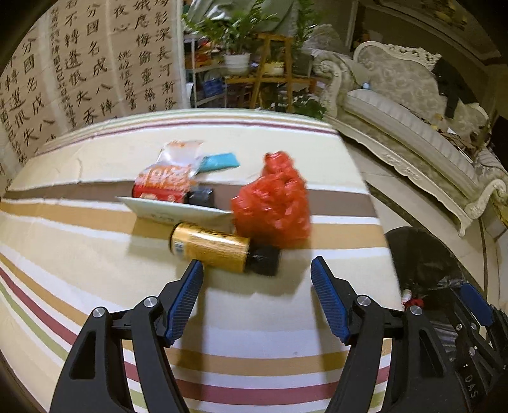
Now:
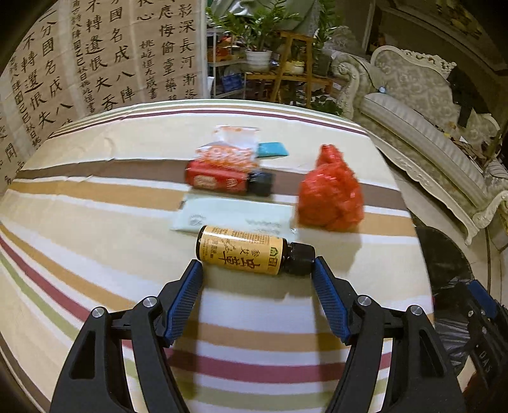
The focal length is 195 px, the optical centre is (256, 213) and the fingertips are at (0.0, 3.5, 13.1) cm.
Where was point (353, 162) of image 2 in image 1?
[316, 166]
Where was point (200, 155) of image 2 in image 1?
[142, 180]
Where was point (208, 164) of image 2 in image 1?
[150, 187]
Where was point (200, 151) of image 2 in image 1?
[142, 174]
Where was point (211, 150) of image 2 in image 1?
[152, 172]
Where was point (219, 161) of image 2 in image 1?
[160, 183]
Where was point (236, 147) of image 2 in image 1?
[176, 166]
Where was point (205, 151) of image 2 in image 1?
[147, 174]
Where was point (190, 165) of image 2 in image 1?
[135, 189]
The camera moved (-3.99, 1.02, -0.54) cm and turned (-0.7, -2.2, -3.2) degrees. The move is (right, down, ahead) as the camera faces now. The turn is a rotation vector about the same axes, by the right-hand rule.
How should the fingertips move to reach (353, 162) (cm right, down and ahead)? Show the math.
Same point in image 1: (316, 166)
Lens distortion: too large to triangulate
Depth ≈ 20.3 cm
Right of the camera ≈ 11.3 cm
Down from the camera ≈ -6.0 cm
From the fingertips = (right, down, depth) - fingertips = (11.3, -6.0, 20.3) - (0.0, 3.5, 13.1) = (11.3, -9.5, 7.2) cm
Would closing now pinch that exact spot? no
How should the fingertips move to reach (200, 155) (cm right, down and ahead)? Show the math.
Same point in image 1: (142, 180)
Lens distortion: too large to triangulate
Depth ≈ 14.4 cm
Right of the camera ≈ -4.4 cm
Down from the camera ≈ -4.5 cm
From the fingertips = (right, down, depth) - fingertips = (-4.4, -4.5, 14.4) - (0.0, 3.5, 13.1) = (-4.4, -8.0, 1.3) cm
Would closing now pinch that exact spot? no
